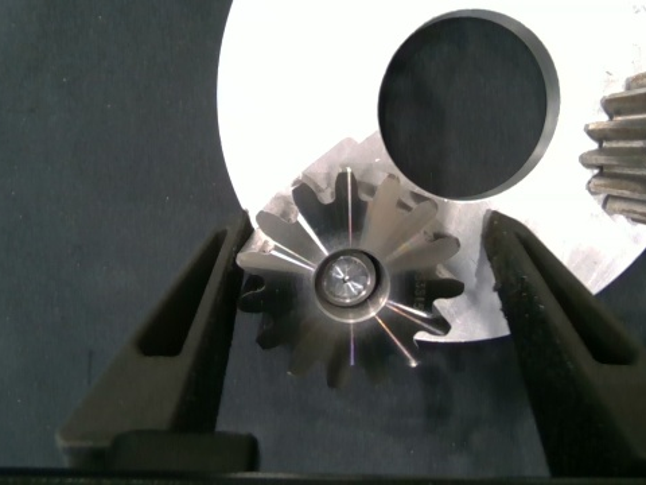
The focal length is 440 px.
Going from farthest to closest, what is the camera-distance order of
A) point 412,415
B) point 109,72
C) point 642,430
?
point 412,415
point 109,72
point 642,430

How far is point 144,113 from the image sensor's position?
12.4 centimetres

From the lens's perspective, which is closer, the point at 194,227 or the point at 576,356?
the point at 576,356

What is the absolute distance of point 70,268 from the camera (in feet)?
0.440

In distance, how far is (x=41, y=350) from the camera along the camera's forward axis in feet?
0.458

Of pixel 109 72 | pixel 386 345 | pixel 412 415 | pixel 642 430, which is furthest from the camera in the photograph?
pixel 412 415

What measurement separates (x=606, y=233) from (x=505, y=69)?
0.057 m

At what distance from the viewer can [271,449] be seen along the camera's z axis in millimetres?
150

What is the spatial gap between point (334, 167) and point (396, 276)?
36 mm

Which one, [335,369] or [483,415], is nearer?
[335,369]

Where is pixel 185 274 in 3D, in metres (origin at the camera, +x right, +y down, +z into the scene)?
(-0.030, 0.007, 0.095)

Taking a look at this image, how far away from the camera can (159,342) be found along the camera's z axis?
0.082 meters

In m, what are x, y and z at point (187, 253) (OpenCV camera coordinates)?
(-0.041, 0.004, 0.134)

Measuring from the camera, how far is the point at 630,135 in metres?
0.109

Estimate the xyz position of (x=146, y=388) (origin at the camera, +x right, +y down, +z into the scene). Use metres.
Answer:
(-0.029, 0.024, 0.071)

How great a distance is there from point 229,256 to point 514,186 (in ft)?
0.275

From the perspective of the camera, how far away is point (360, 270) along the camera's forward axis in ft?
0.322

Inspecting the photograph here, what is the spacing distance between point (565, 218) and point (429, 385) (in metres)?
0.068

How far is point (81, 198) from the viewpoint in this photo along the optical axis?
0.129 meters

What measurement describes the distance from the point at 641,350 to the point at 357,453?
0.101 metres

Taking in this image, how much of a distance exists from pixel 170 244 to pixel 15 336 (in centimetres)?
5.9

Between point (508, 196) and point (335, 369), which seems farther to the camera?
point (508, 196)

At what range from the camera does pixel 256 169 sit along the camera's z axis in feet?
0.387
